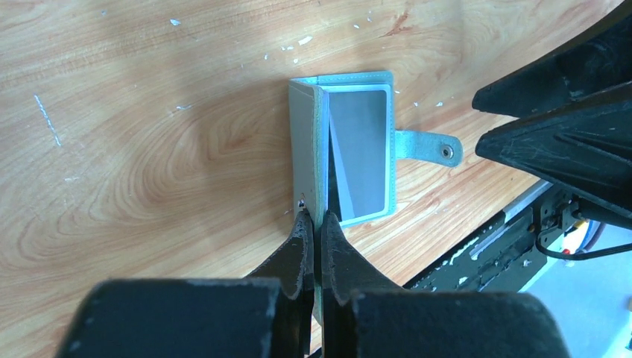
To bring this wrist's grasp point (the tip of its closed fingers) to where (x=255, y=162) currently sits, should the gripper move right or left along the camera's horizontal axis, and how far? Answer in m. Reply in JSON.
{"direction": "left", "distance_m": 0.038}

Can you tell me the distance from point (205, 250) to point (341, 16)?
0.162 meters

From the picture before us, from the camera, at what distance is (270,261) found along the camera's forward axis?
90 millimetres

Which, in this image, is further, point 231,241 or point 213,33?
point 231,241

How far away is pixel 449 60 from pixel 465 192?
11.9 centimetres

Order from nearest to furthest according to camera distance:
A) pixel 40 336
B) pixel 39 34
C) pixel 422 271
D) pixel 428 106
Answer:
pixel 39 34, pixel 40 336, pixel 428 106, pixel 422 271

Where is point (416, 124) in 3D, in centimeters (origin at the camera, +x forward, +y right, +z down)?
(24.7, 7.3, -4.5)

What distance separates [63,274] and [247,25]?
153 mm

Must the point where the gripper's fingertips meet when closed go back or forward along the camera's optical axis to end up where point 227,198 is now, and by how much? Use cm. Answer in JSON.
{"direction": "forward", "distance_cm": 3.5}

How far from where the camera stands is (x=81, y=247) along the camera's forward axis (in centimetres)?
15.4

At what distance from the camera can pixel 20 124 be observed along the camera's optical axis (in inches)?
5.24

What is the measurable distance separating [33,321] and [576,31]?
49.6 centimetres

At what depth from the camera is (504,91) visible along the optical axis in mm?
202

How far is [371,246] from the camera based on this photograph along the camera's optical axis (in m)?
0.252

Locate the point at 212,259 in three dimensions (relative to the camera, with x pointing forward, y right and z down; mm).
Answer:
(189, -64, 46)

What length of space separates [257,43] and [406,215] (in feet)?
0.563

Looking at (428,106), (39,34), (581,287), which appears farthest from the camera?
(581,287)

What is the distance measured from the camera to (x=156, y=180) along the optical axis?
164 mm

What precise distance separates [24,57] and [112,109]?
0.035m

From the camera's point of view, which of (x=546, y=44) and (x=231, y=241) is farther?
(x=546, y=44)

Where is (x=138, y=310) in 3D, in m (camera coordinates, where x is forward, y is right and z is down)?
(0.032, -0.018, 0.013)

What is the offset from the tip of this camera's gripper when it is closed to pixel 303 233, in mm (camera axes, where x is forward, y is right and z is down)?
(-34, -5, 1)

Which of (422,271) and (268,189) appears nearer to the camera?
(268,189)

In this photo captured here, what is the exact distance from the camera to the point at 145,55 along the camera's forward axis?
0.491 ft

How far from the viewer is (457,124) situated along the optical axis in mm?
271

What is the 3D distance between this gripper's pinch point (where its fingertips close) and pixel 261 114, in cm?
7.4

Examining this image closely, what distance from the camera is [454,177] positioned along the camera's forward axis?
0.935ft
